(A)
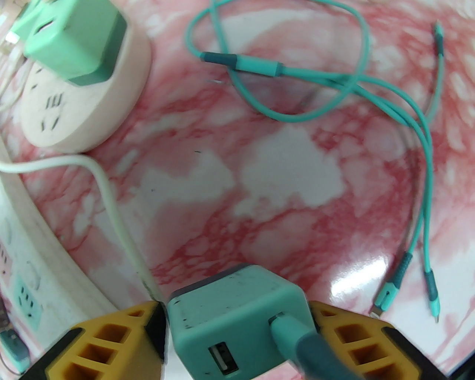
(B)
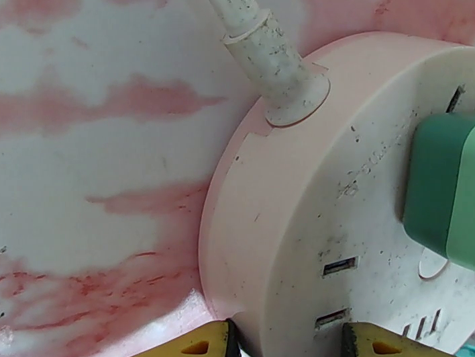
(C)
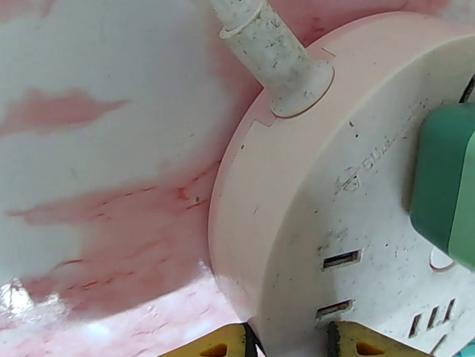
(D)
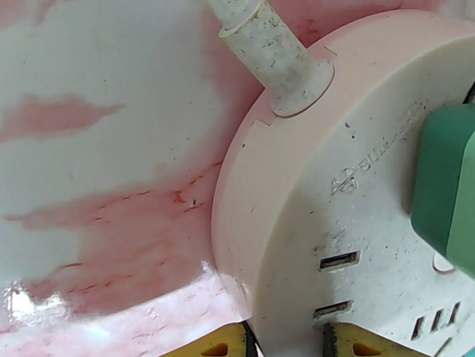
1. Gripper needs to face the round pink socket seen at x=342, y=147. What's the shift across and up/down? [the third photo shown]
Pointing the fingers straight at the round pink socket seen at x=342, y=147 calls for a shift of 0.6 in right and 1.7 in up.
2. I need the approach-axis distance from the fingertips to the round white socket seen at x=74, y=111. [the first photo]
Along the gripper's pointing direction, the round white socket seen at x=74, y=111 lies ahead of the fingertips by 2.2 in.
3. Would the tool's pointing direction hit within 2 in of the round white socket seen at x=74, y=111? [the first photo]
No.
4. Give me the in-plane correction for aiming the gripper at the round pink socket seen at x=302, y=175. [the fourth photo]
Pointing the fingers straight at the round pink socket seen at x=302, y=175 calls for a shift of 0.3 in right and 1.6 in up.
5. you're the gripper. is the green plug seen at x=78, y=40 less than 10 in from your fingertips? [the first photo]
Yes.
